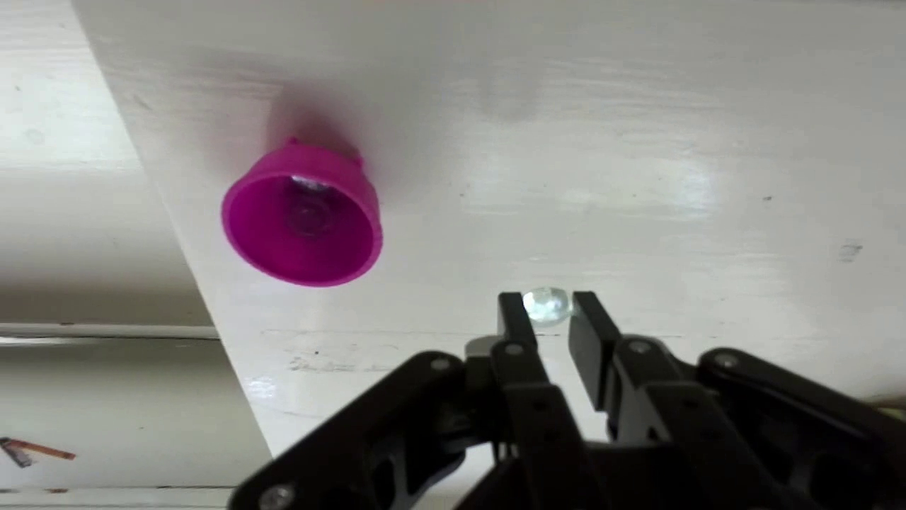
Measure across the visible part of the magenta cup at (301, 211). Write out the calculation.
Physical size ≈ 5.7 cm
Endpoints: (221, 211), (379, 211)
Size in pixels = 379 - 221 = 158 px
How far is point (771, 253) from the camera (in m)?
0.256
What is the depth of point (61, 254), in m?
0.530
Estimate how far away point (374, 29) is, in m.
0.178
